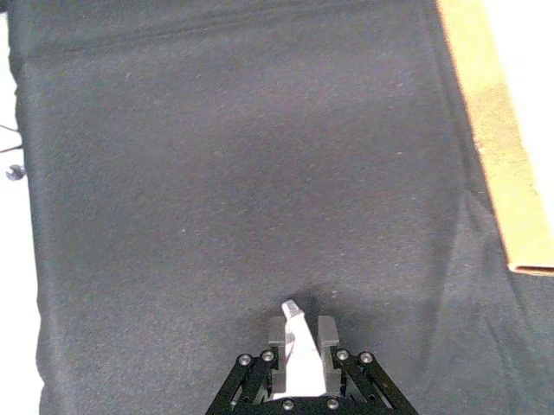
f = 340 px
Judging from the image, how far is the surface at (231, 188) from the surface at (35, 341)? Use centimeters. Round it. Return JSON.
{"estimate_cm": 15}
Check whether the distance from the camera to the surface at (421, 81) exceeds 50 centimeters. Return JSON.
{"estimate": false}
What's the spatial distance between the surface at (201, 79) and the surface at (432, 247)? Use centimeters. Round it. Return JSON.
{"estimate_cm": 18}
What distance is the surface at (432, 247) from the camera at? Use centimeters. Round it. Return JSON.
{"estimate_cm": 20}
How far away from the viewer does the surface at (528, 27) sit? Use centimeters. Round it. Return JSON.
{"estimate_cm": 23}
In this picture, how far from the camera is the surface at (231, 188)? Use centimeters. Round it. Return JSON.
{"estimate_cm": 21}
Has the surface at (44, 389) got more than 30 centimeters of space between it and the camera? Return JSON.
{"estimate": false}
